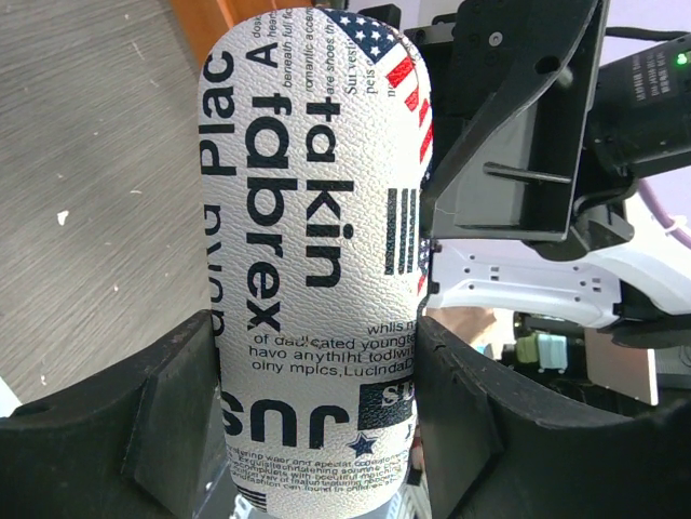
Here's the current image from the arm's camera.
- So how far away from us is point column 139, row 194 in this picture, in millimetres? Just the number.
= 358
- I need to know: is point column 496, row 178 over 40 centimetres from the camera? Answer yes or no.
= no
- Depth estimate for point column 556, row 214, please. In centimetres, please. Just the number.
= 19.0
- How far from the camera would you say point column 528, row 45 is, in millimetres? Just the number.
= 176
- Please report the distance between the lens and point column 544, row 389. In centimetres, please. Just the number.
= 8.1
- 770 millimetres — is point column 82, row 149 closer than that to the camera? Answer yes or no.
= yes
